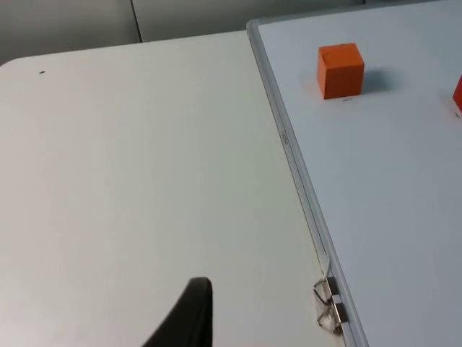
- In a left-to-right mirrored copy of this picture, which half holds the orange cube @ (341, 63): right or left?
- left
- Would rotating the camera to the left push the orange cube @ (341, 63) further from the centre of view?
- yes
